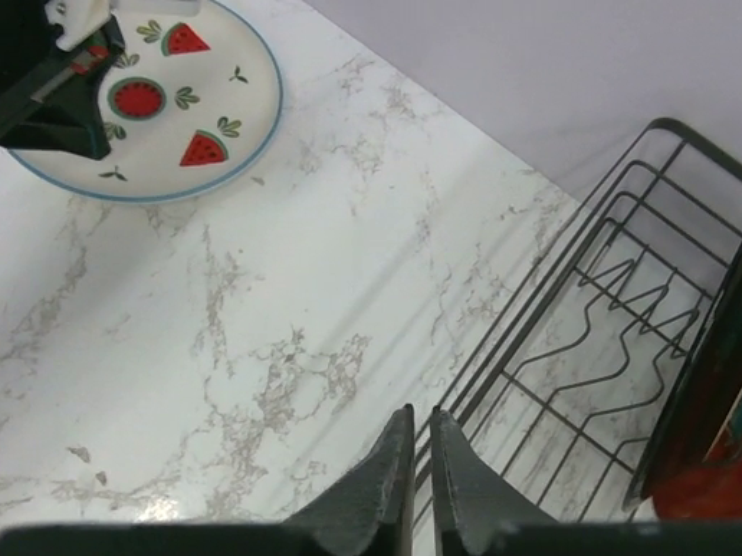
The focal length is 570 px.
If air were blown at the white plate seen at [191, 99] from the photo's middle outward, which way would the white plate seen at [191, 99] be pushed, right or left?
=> left
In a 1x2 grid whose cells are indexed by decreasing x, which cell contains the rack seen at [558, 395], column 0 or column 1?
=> column 0
